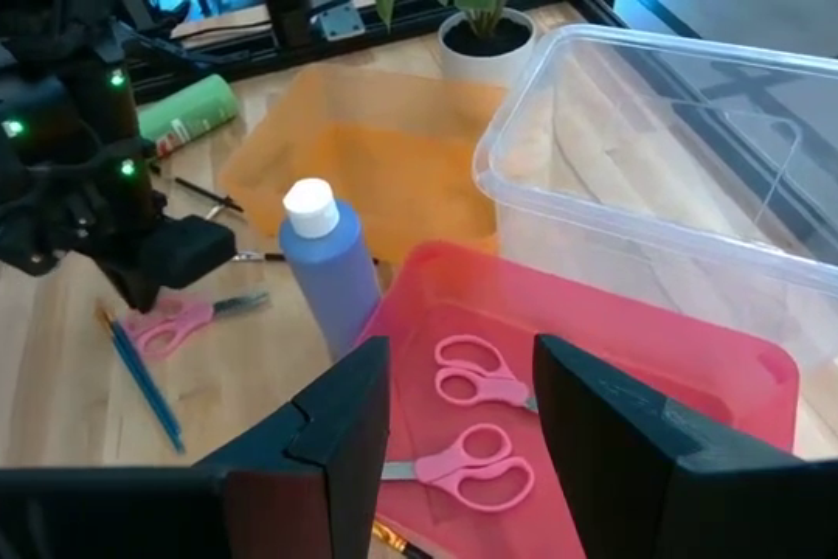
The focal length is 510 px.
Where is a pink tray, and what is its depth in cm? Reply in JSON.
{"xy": [463, 292], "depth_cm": 40.5}
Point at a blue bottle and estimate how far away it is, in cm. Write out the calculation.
Pixel: (322, 239)
Opposite edges: (297, 280), (367, 247)
Apparent size = √((367 − 297)² + (280 − 247)²) = 77 px
True size ≈ 4.6 cm
Distance = focal length × true size / apparent size = 510 × 4.6 / 77 = 30.5 cm
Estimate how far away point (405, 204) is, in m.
0.494
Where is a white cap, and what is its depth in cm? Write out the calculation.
Pixel: (311, 207)
Opposite edges: (301, 181), (322, 236)
Apparent size = √((322 − 301)² + (236 − 181)²) = 59 px
True size ≈ 3.2 cm
Distance = focal length × true size / apparent size = 510 × 3.2 / 59 = 27.7 cm
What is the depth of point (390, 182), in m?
0.514
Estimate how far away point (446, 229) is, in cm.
47.0
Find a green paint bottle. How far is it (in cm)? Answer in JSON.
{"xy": [194, 109], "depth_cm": 55.5}
